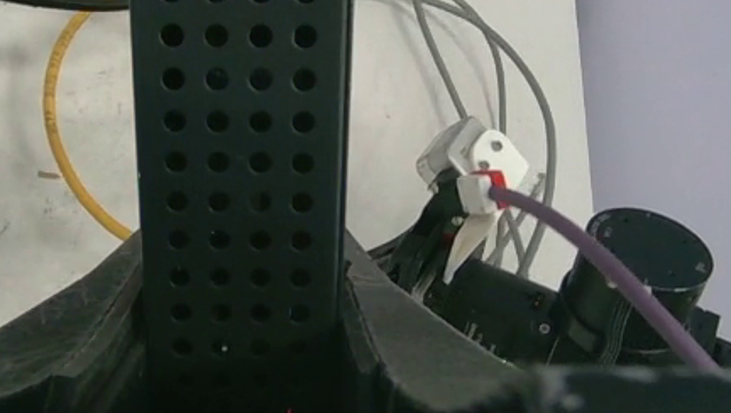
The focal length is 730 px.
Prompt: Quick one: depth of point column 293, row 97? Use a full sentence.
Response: The camera is separated from point column 293, row 97 by 9.5 cm.

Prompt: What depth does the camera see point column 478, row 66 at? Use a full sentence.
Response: Seen from the camera, point column 478, row 66 lies at a depth of 72.6 cm.

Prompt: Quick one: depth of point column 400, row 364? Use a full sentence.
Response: The image puts point column 400, row 364 at a depth of 7.8 cm.

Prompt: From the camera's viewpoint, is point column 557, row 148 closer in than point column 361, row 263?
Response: No

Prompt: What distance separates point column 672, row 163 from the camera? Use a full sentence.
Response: Relative to the camera, point column 672, row 163 sits at a depth of 92.7 cm.

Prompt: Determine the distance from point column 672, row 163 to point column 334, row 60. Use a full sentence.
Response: The actual distance between point column 672, row 163 and point column 334, row 60 is close to 91.2 cm.

